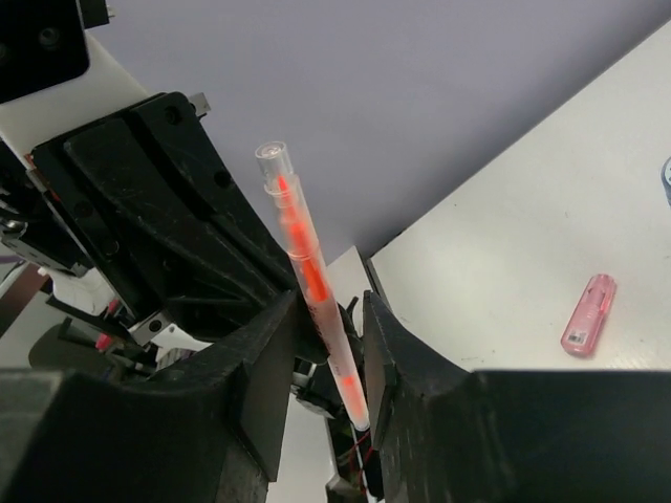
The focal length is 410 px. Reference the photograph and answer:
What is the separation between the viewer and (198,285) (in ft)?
0.582

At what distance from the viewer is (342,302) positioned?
64.6cm

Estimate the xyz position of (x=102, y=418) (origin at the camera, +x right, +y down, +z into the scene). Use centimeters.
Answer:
(-2.2, 1.5, 3.7)

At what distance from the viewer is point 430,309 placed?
52.8cm

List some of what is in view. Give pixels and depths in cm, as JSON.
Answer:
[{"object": "pink capsule", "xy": [588, 314], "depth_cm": 38.1}]

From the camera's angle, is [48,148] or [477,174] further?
[477,174]

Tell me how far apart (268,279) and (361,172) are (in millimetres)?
501

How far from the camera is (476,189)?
604 mm

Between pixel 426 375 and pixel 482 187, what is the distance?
567 mm

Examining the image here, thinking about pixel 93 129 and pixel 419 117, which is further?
pixel 419 117

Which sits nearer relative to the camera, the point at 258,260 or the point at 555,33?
the point at 258,260

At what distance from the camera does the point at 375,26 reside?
20.92 inches

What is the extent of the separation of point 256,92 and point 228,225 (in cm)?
43.5

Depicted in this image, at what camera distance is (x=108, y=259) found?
17.3 centimetres

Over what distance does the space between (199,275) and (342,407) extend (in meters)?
0.280

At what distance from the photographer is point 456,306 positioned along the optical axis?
50.3cm

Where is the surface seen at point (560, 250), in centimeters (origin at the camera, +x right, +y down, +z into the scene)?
(23.9, 0.3, 45.3)

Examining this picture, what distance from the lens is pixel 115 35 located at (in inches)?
18.54
